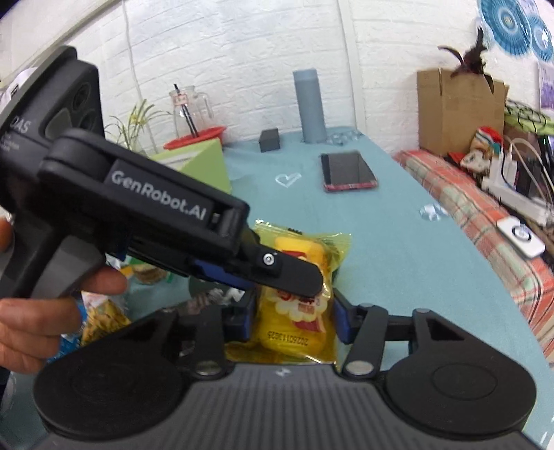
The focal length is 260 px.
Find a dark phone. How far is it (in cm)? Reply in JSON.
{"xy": [347, 171], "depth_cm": 38.8}
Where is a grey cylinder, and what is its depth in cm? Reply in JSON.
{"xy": [306, 83], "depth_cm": 54.0}
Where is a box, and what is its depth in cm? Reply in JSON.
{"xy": [456, 105], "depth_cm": 53.3}
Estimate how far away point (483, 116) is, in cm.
53.0
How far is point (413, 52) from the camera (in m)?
0.590
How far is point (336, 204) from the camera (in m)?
0.323
